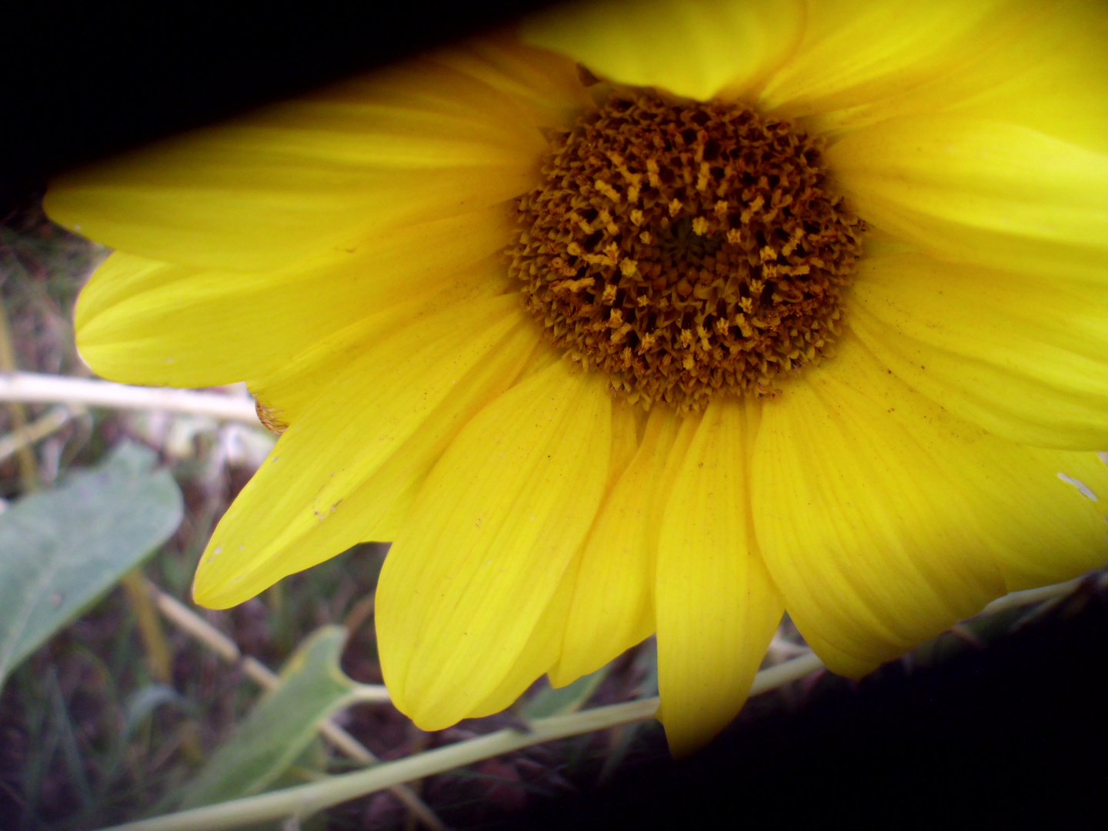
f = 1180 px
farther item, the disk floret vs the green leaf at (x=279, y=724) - The green leaf.
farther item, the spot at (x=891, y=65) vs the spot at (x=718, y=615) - The spot at (x=718, y=615).
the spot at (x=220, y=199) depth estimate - 9.0 cm.
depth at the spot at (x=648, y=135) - 11.0 cm.
